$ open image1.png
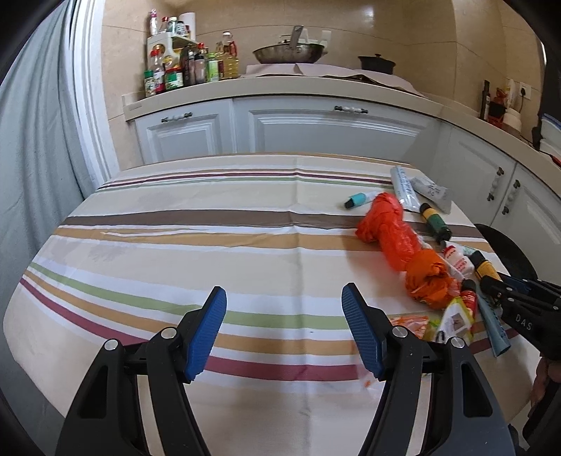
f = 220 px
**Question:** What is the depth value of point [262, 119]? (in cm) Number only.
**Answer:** 64.9

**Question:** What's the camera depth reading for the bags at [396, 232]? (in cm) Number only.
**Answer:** 17.9

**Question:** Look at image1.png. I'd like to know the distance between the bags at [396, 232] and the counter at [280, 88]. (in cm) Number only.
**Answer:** 61.1

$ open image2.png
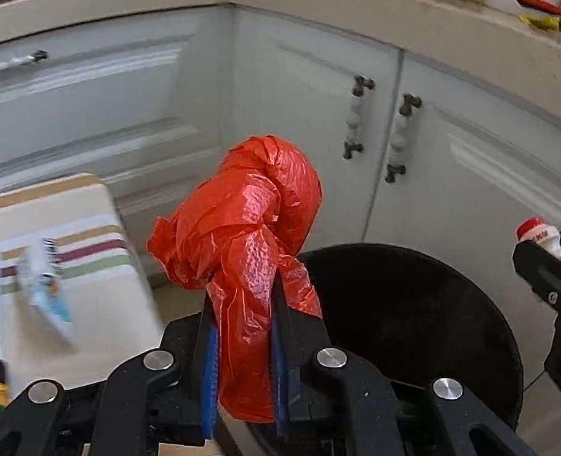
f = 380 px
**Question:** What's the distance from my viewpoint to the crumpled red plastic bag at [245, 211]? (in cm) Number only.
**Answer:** 11.3

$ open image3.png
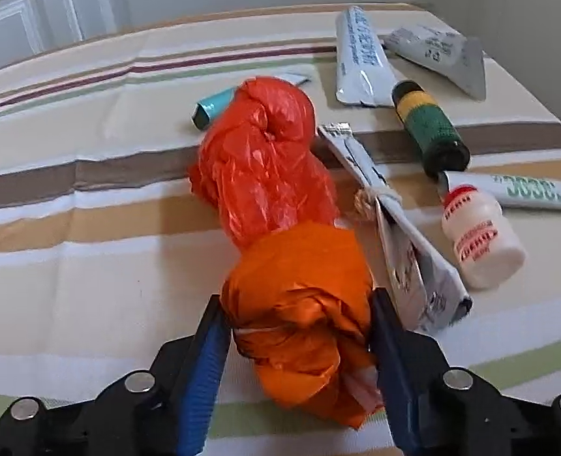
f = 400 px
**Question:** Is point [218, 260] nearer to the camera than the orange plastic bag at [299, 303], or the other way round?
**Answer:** orange plastic bag at [299, 303]

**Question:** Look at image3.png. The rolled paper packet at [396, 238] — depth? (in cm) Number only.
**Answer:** 14.7

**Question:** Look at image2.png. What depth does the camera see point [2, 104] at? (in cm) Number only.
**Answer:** 48.8

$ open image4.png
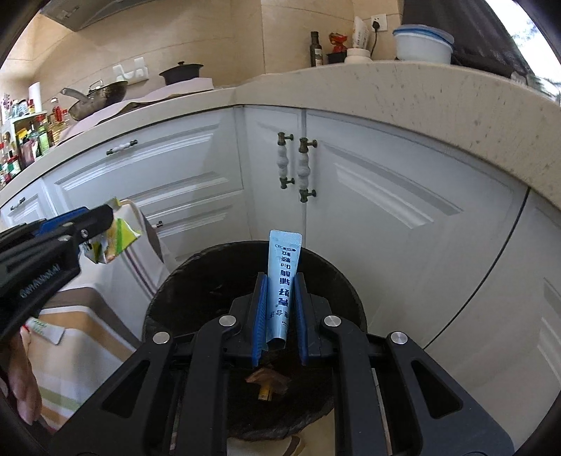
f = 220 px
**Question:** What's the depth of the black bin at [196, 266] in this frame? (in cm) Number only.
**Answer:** 31.0

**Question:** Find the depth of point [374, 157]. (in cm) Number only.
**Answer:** 23.1

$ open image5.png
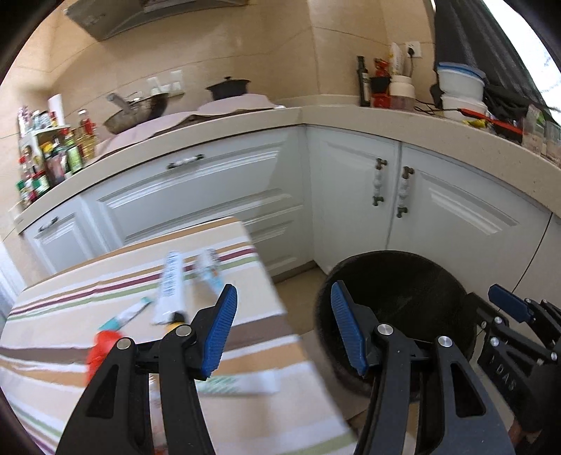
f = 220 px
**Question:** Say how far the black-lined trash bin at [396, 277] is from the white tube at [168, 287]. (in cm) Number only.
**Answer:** 39.6

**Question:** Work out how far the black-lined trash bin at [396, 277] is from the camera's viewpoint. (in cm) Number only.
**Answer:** 38.0

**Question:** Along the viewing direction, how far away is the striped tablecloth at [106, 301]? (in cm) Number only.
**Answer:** 23.8

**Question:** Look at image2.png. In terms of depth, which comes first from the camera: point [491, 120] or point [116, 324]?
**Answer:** point [116, 324]

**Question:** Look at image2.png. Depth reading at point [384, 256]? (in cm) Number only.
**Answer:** 40.5

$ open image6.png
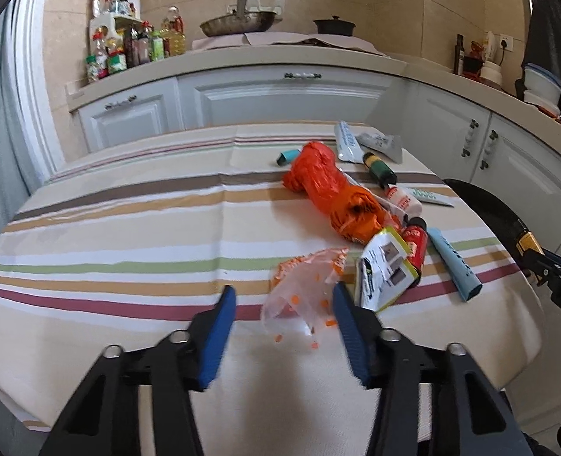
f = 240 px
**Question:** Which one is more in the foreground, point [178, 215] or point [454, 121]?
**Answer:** point [178, 215]

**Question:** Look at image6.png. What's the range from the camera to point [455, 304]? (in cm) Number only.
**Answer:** 13.8

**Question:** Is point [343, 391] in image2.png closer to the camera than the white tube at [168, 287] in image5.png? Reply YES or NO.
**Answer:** YES

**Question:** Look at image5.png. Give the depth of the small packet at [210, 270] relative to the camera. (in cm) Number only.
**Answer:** 23.7

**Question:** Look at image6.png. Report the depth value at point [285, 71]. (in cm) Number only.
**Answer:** 63.6

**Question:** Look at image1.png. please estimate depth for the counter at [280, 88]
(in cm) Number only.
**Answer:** 56.4

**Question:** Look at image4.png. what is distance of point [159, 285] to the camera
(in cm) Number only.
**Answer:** 38.1

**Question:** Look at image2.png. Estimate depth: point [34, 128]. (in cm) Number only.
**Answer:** 55.2

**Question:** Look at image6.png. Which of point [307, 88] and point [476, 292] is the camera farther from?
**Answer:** point [307, 88]

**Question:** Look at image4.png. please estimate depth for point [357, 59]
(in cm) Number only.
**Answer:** 54.8

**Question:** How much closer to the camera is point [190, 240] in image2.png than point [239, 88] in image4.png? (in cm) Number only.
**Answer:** 43.5

